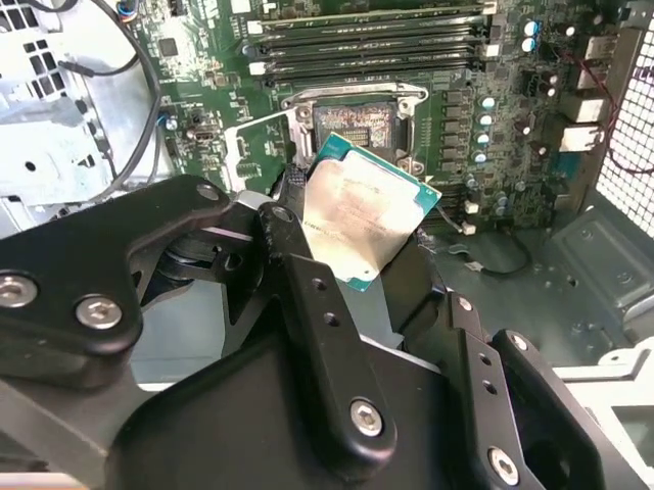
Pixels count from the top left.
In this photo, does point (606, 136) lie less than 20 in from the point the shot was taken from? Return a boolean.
True
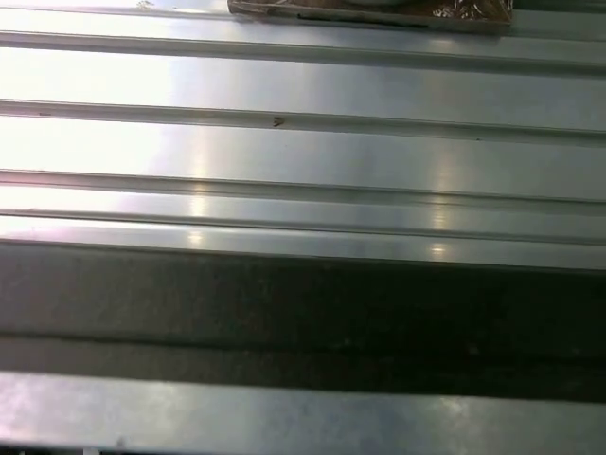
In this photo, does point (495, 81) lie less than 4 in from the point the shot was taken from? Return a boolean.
False
